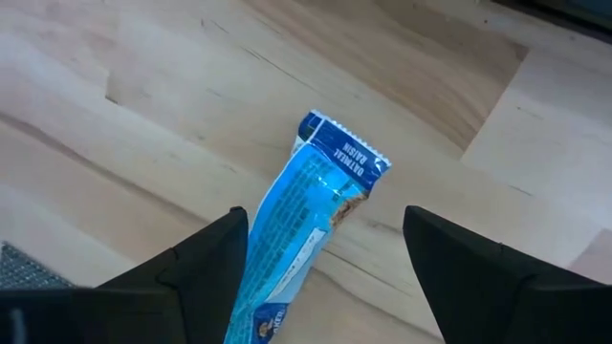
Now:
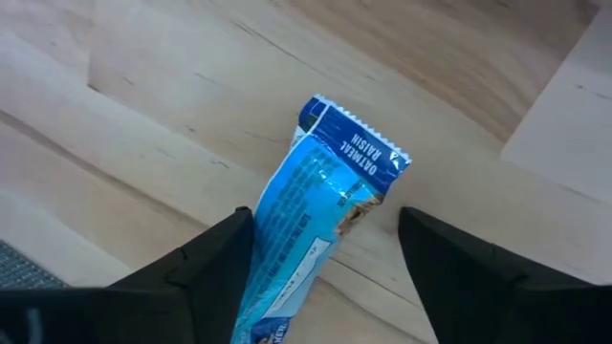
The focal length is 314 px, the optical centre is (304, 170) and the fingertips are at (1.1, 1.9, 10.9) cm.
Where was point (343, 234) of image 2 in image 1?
[336, 225]
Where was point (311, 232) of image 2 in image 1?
[310, 223]
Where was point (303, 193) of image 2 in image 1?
[303, 191]
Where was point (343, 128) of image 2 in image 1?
[336, 138]
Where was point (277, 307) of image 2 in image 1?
[279, 291]
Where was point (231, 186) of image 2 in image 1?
[236, 187]
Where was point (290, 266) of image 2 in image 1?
[291, 252]
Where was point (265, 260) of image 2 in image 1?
[270, 249]
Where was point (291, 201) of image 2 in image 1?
[293, 197]
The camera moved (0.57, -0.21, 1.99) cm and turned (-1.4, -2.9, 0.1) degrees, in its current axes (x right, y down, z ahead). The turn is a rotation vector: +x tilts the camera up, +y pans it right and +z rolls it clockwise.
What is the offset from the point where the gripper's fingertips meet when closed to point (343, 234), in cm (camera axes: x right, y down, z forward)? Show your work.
Same point in image 1: (336, 225)
Lens distortion: small
Corrected for the turn = (336, 225) rotated by (1.4, 2.9, -0.1) degrees = (352, 217)
Parallax in y = 217 − 234 = -17 px
Pixels from centre = 217 − 170 = 47 px
Depth = (focal length × move down − pixels from centre × move ahead) / parallax = (314 × (-0.21) − 47 × 1.99) / (-17) = (-65.94 − 93.53) / (-17) = -159.47 / (-17) = 9.4 cm
Right of the camera = (x − centre x) × depth / focal length = (343 − 304) × 9.4 / 314 = 1.2 cm
Down from the camera = (y − centre y) × depth / focal length = (234 − 170) × 9.4 / 314 = 1.9 cm
From the fingertips = (right, down, depth) − fingertips = (1.2, 1.9, 9.4) − (1.1, 1.9, 10.9) = (0.1, 0.0, -1.5) cm
Would closing now pinch that exact spot? yes
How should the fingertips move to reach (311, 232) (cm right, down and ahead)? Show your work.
Same point in image 1: (310, 223)
Lens distortion: small
Corrected for the turn = (310, 223) rotated by (1.4, 2.9, -0.1) degrees = (326, 215)
Parallax in y = 215 − 232 = -17 px
Pixels from centre = 215 − 170 = 45 px
Depth = (focal length × move down − pixels from centre × move ahead) / parallax = (314 × (-0.21) − 45 × 1.99) / (-17) = (-65.94 − 89.55) / (-17) = -155.49 / (-17) = 9.1 cm
Right of the camera = (x − centre x) × depth / focal length = (311 − 304) × 9.1 / 314 = 0.2 cm
Down from the camera = (y − centre y) × depth / focal length = (232 − 170) × 9.1 / 314 = 1.8 cm
From the fingertips = (right, down, depth) − fingertips = (0.2, 1.8, 9.1) − (1.1, 1.9, 10.9) = (-0.9, -0.1, -1.8) cm
Would closing now pinch that exact spot? yes
